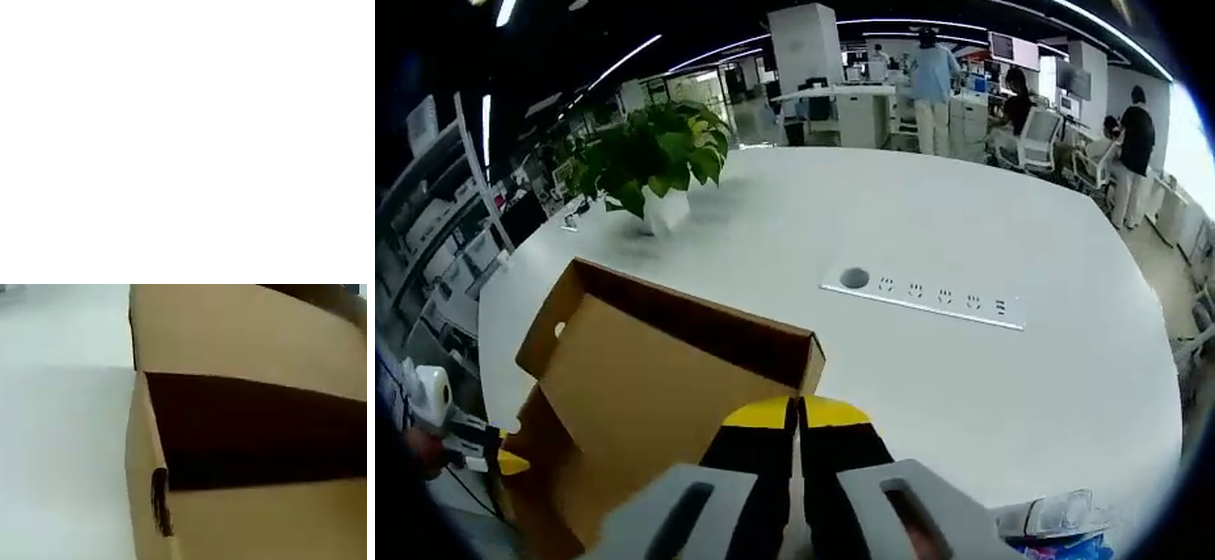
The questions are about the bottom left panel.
> Between the point at [296, 483] and the point at [71, 351], which is at greater depth?
the point at [71, 351]
> Which sits in front relative to the camera, the point at [26, 313] or the point at [89, 418]?
the point at [89, 418]
> Find the depth of the cardboard shoe box @ [292, 505].
7.9 inches
